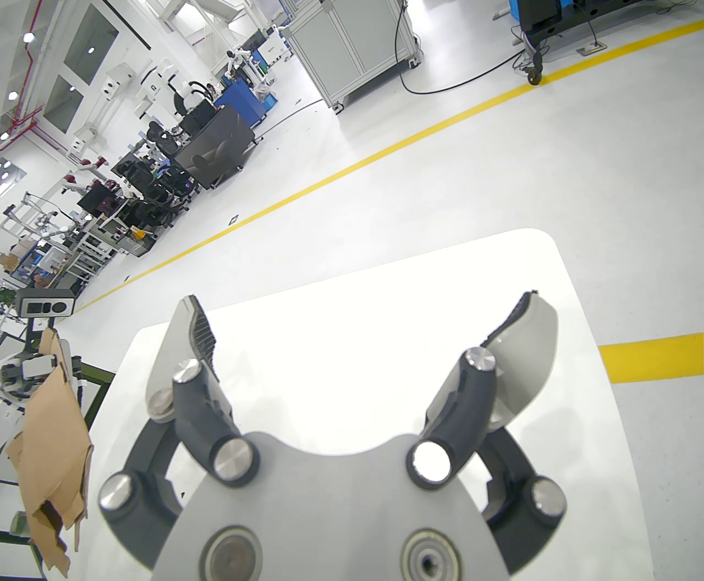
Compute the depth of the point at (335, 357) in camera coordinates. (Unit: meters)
0.342 m

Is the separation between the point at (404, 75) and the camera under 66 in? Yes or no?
no

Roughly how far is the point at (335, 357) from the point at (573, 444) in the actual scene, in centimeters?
24.9 cm

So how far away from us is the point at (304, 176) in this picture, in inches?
88.6 in

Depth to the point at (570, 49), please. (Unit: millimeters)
1360 mm

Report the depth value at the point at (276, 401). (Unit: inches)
14.0 in

